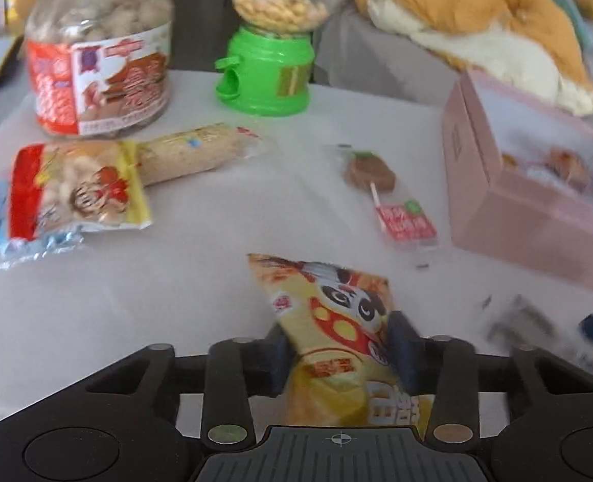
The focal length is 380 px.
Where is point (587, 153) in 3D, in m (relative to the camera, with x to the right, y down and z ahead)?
(0.333, -0.101, 0.339)

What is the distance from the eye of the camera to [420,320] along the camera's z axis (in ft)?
0.63

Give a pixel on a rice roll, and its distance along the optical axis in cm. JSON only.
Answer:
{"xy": [196, 154], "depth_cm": 23.0}

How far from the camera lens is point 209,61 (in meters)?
1.66

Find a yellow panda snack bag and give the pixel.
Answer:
[334, 302]

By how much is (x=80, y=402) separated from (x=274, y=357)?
5.0 centimetres

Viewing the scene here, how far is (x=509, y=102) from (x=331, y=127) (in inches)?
7.73

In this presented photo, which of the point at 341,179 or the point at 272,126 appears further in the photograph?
the point at 272,126

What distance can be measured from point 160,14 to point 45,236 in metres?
0.17

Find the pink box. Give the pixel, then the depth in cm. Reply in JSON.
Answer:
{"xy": [533, 210], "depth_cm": 20.4}

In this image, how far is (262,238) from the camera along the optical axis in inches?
8.47

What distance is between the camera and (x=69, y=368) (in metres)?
0.14

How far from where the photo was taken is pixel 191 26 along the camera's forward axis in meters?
2.00

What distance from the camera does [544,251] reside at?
8.77 inches

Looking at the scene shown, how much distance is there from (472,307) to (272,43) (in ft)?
0.81

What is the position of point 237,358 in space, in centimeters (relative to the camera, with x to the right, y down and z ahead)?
(-1.5, 2.9, 9.0)

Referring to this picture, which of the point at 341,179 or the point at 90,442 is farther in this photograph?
the point at 341,179

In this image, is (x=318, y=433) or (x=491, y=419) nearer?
(x=318, y=433)

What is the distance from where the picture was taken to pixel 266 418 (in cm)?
14.4

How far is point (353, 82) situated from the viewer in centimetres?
98.4
